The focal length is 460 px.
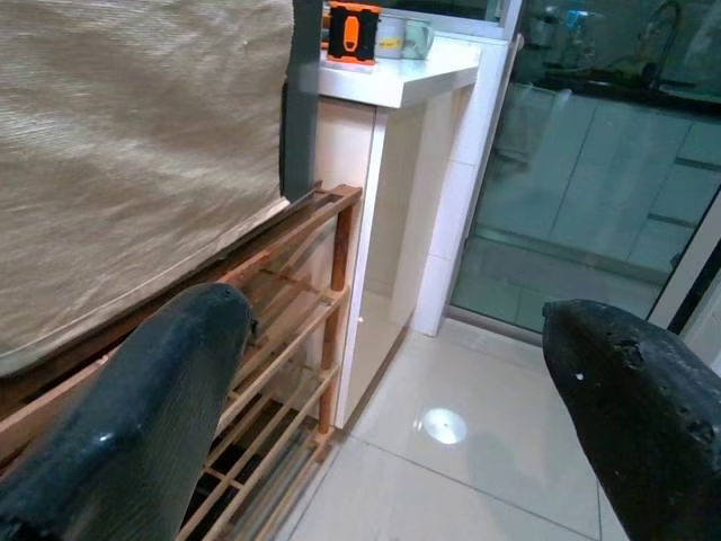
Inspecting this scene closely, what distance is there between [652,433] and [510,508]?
3.180 ft

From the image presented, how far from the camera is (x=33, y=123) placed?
0.809 ft

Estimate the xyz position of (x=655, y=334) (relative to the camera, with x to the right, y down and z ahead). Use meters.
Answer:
(0.048, 0.011, 0.073)

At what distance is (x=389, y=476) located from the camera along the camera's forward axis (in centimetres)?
92.2

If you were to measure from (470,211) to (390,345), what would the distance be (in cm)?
38.8

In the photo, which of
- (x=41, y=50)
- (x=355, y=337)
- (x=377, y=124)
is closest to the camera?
(x=41, y=50)

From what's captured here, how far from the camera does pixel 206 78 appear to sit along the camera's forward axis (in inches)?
13.66

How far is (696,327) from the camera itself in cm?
107.9

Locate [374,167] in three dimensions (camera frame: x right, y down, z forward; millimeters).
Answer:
(21, -147, 674)

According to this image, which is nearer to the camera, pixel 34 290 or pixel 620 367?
pixel 620 367

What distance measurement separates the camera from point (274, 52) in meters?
0.415

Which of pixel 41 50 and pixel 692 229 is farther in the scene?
pixel 692 229

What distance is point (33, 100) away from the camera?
9.59 inches

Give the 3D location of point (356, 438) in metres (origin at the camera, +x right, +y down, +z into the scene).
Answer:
(-0.008, 0.371, 0.981)

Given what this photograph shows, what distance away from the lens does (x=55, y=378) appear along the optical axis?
305 millimetres

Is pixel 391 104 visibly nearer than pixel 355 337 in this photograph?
Yes

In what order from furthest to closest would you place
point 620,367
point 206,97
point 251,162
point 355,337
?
1. point 355,337
2. point 251,162
3. point 206,97
4. point 620,367

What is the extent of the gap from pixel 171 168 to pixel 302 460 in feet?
2.414

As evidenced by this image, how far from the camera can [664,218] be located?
1.076m

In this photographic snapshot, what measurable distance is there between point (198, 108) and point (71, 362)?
0.674 ft

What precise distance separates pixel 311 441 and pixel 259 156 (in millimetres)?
652

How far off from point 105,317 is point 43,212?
0.291 feet

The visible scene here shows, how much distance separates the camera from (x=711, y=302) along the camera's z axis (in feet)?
3.441
